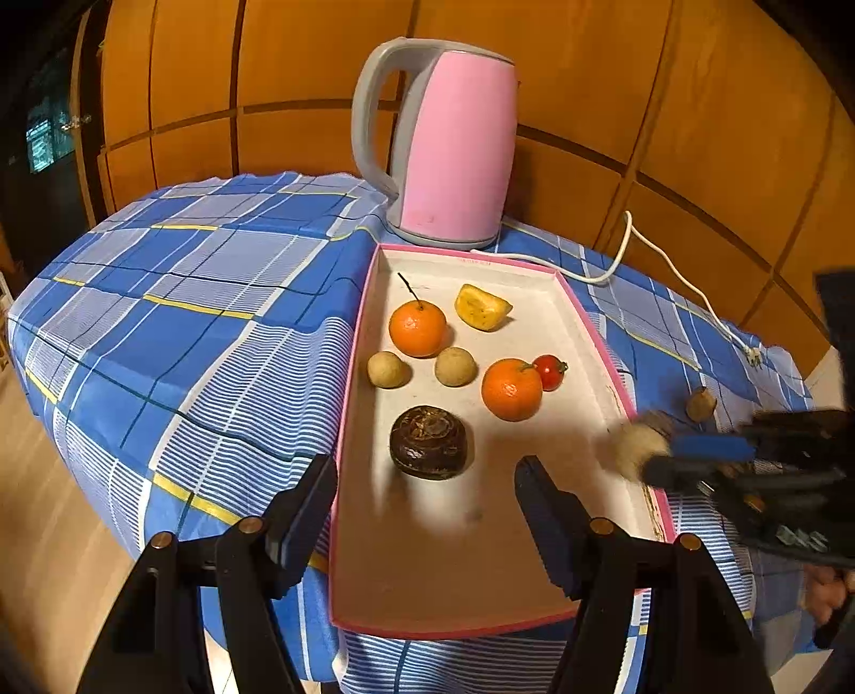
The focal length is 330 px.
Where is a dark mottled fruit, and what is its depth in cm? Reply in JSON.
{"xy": [426, 439], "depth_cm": 16.5}
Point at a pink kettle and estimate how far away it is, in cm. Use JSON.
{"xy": [455, 131], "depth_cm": 26.0}
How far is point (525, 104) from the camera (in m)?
0.348
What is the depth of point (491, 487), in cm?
17.7
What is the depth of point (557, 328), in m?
0.291
